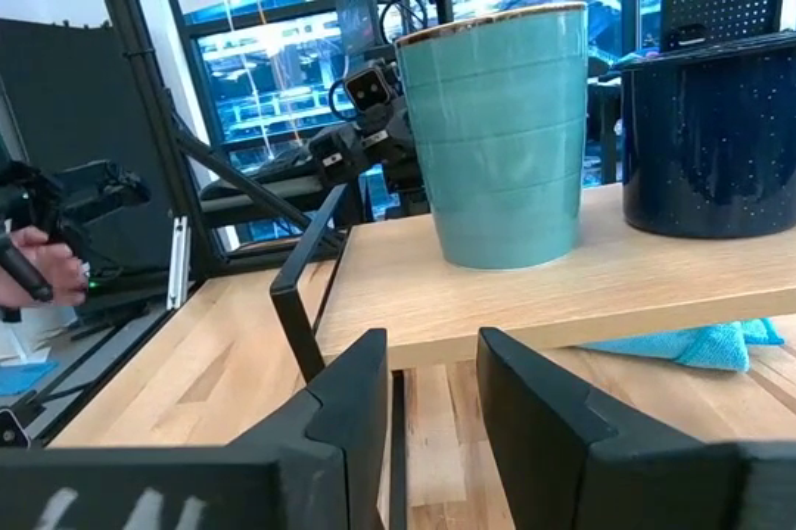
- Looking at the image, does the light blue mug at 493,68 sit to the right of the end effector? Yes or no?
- Yes
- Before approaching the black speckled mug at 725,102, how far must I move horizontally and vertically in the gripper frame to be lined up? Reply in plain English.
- Aligning the claw with the black speckled mug at 725,102 in the gripper's frame takes 13.7 centimetres right and 5.0 centimetres up.
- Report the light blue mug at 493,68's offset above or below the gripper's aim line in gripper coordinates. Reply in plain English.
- The up/down move of the end effector in its own frame that lines it up with the light blue mug at 493,68 is 6.3 centimetres up.
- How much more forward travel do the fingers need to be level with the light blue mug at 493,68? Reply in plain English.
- 12.5 centimetres more.
